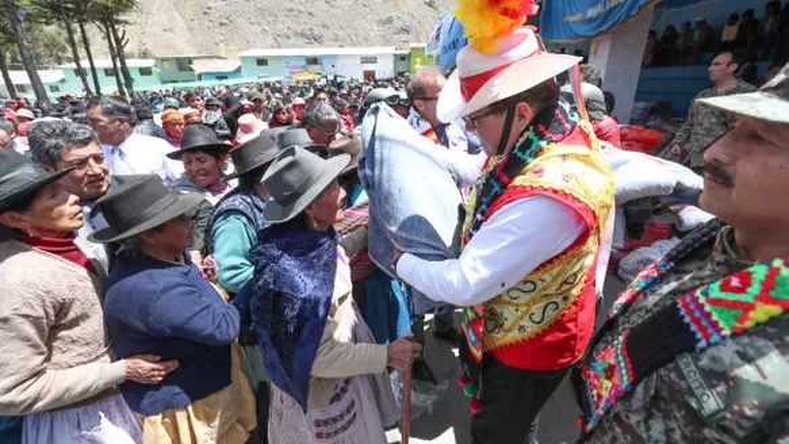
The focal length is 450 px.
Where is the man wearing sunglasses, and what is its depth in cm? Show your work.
Pixel: (429, 111)
Edges: (416, 75), (452, 150)
Size in pixels = sqrt((452 - 416)^2 + (150 - 75)^2) = 83 px
True size ≈ 45.4 cm
Depth = focal length * true size / size in pixels = 450 * 45.4 / 83 = 246.1 cm
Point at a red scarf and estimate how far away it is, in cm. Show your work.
Pixel: (60, 249)
Edges: (22, 234), (95, 268)
Size in pixels = sqrt((95 - 22)^2 + (268 - 234)^2) = 81 px
True size ≈ 24.2 cm
Depth = focal length * true size / size in pixels = 450 * 24.2 / 81 = 134.4 cm
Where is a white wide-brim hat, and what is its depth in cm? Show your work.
Pixel: (498, 73)
Edges: (439, 100), (579, 57)
Size in pixels = sqrt((579 - 439)^2 + (100 - 57)^2) = 146 px
True size ≈ 37.7 cm
Depth = focal length * true size / size in pixels = 450 * 37.7 / 146 = 116.2 cm
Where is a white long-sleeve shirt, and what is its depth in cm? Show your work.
Pixel: (497, 252)
Edges: (418, 290), (578, 214)
Size in pixels = sqrt((578 - 418)^2 + (290 - 214)^2) = 177 px
True size ≈ 42.4 cm
Depth = focal length * true size / size in pixels = 450 * 42.4 / 177 = 107.8 cm
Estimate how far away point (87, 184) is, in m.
1.928
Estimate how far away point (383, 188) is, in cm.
125.2
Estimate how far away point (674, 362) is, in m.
0.811
